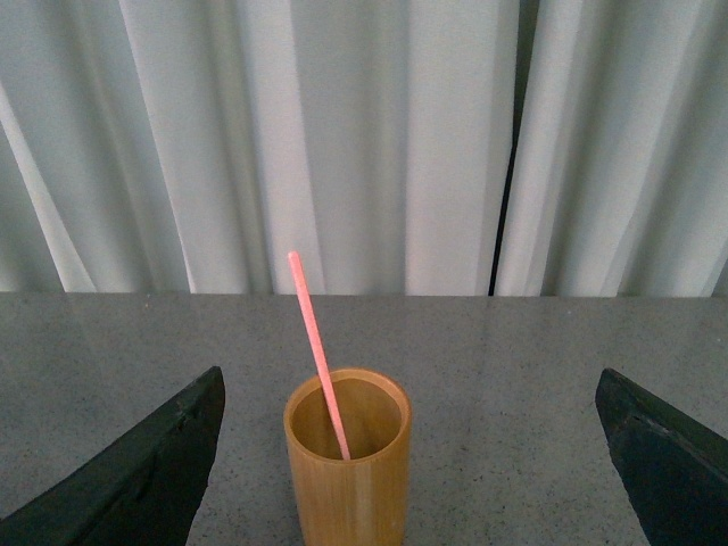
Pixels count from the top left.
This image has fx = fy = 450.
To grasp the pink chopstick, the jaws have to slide left.
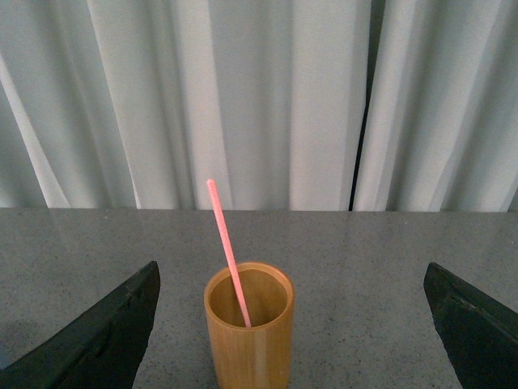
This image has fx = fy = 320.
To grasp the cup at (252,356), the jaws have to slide left.
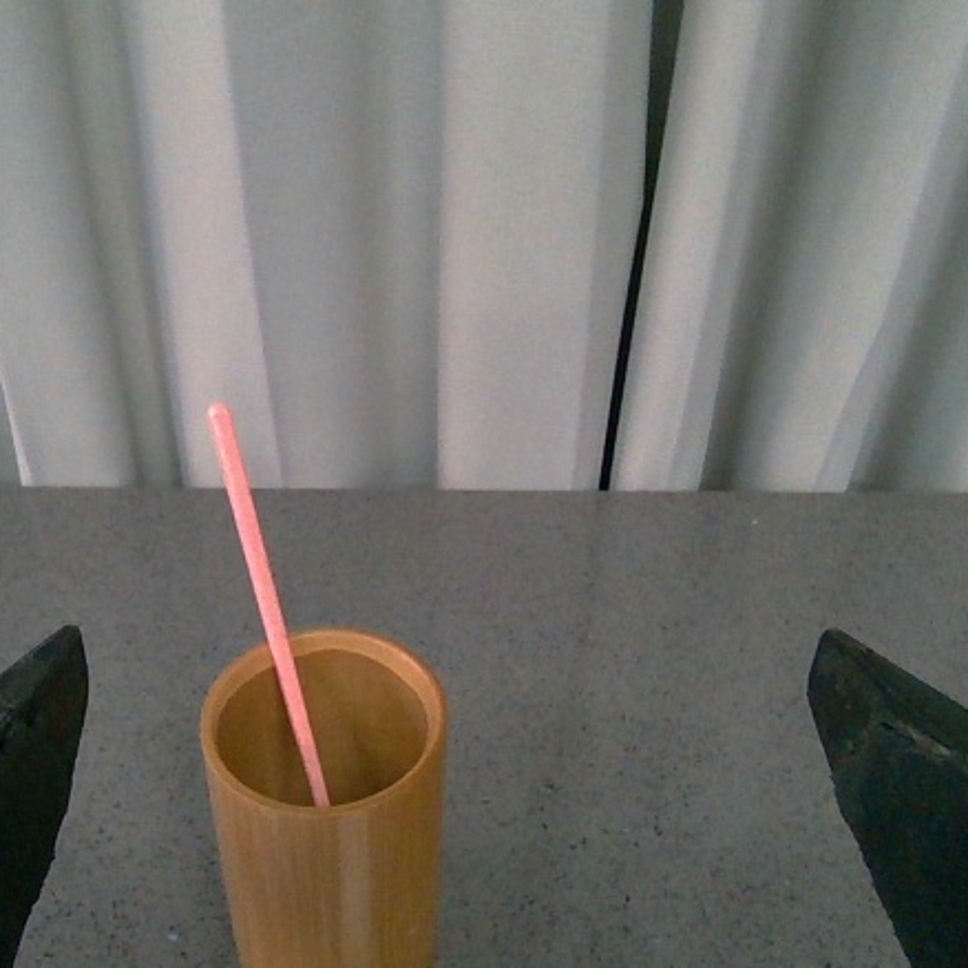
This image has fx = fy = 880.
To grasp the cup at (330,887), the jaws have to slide left.
